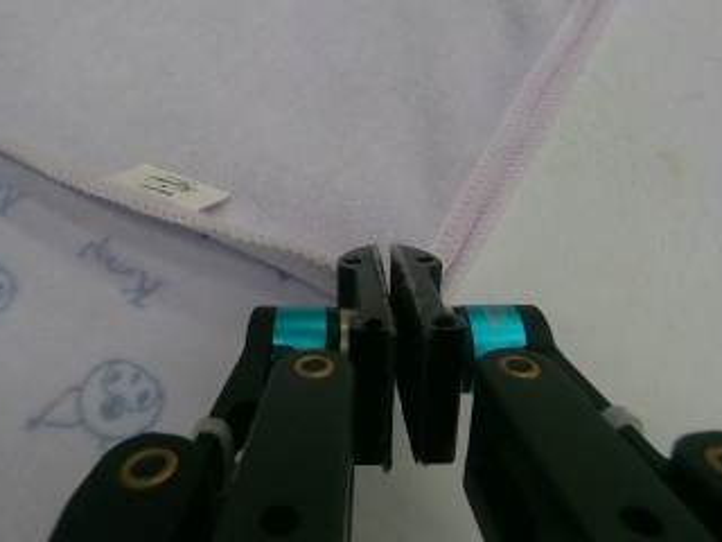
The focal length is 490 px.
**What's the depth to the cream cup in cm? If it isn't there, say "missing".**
missing

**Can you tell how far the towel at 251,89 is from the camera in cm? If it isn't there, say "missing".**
Roughly 16.3 cm.

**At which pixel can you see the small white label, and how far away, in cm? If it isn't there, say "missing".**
165,186, 14.2 cm

